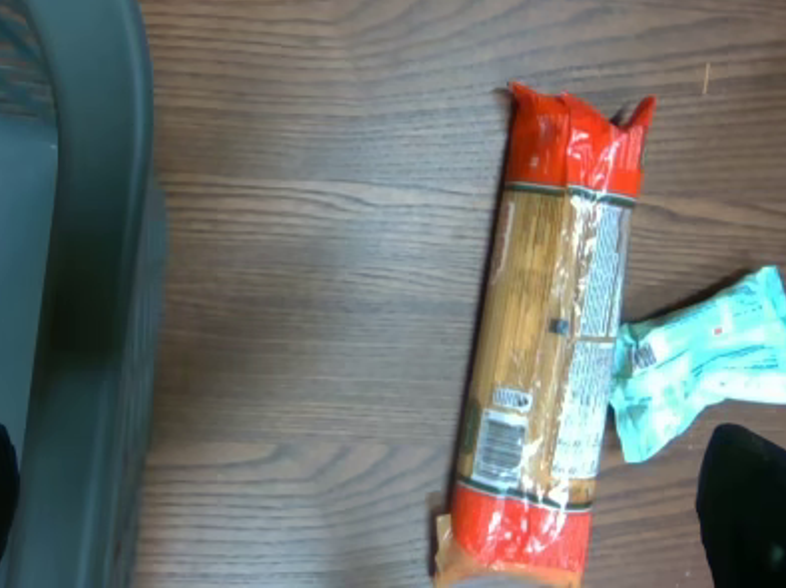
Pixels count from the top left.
- What is the distance that the fingertips are from the teal packet?
1. 0.611 meters
2. 0.371 meters
- 2. 0.371 meters
- how far is the long orange-ended pasta pack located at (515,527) away from the gripper tips
1. 0.065 meters
2. 0.193 meters
3. 0.330 meters
4. 0.112 meters
- 3. 0.330 meters
